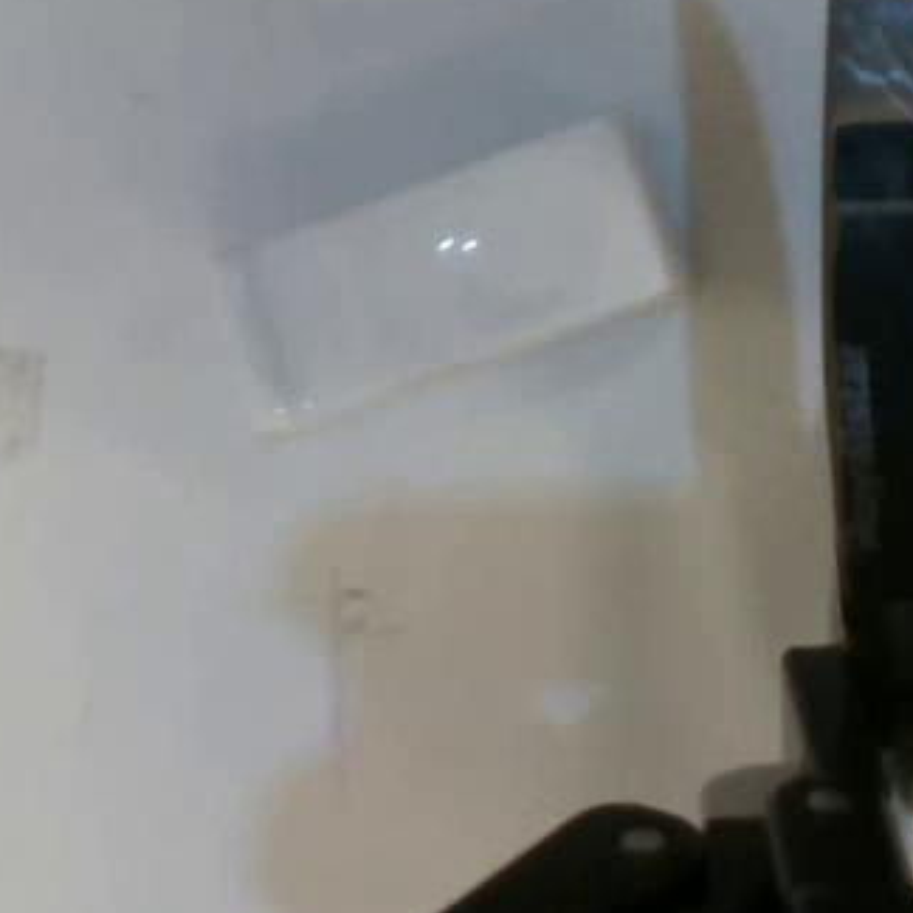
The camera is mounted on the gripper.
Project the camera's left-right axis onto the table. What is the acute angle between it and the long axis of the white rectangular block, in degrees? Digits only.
19
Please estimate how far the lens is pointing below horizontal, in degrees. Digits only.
75
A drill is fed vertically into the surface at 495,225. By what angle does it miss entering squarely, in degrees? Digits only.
3
